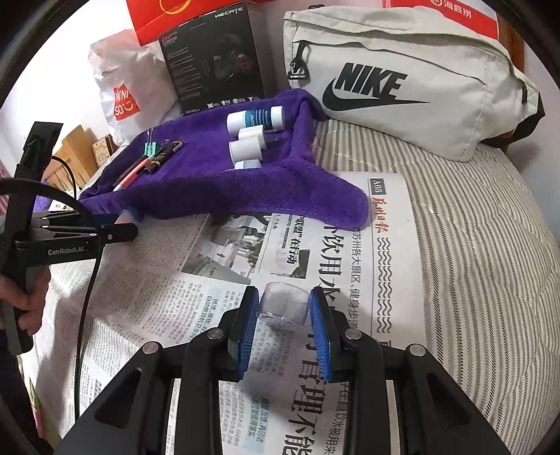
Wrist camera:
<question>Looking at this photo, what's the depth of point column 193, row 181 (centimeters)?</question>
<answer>Around 16.6 centimeters</answer>
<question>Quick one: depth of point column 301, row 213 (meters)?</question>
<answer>Around 0.167 meters</answer>
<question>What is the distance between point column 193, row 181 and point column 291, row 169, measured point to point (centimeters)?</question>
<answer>Around 8.3 centimeters</answer>
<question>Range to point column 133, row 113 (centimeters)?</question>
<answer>Around 33.5 centimeters</answer>
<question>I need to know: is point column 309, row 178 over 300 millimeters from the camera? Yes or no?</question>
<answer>No</answer>
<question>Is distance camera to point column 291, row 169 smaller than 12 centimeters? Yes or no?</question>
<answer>No</answer>
